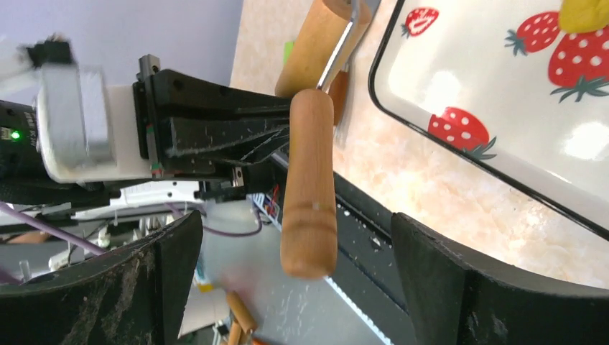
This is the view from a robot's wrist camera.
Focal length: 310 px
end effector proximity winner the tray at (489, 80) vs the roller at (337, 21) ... roller
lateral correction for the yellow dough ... right
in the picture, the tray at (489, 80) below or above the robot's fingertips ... above
